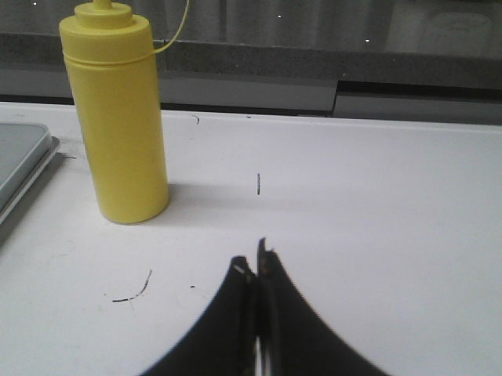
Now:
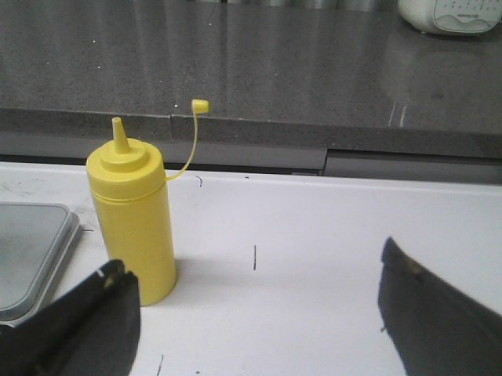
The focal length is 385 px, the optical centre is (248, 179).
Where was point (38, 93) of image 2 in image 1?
[20, 22]
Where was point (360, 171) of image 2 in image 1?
[372, 112]
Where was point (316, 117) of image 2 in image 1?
[325, 45]
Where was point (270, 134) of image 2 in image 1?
[274, 63]
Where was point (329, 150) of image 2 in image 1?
[339, 85]
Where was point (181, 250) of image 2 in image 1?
[175, 176]
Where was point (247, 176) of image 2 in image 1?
[249, 116]
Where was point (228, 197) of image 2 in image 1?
[228, 132]
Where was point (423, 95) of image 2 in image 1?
[439, 33]
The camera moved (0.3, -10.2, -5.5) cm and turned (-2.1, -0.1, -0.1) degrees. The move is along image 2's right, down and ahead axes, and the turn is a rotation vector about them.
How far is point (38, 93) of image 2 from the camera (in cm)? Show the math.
Match in image 1: (20, 22)
Lens distortion: small
Without the rotation = (20, 22) rotated by (2.1, 0.1, 0.1) degrees = (18, 5)
Shift in y = 5 - 93 = -88 px
Pixels from centre = 5 - 179 = -174 px
Depth = (focal length * move down - pixels from centre * move ahead) / shift = (385 * (-10.2) - (-174) * (-5.5)) / (-88) = (-3927 - 957) / (-88) = -4884 / (-88) = 55.5 cm
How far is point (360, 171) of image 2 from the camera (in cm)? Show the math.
Match in image 1: (372, 112)
Lens distortion: small
Without the rotation = (372, 112) rotated by (2.1, 0.1, 0.1) degrees = (374, 98)
Shift in y = 98 - 171 = -73 px
Pixels from centre = 98 - 179 = -81 px
Depth = (focal length * move down - pixels from centre * move ahead) / shift = (385 * (-10.2) - (-81) * (-5.5)) / (-73) = (-3927 - 445.5) / (-73) = -4372.5 / (-73) = 59.9 cm
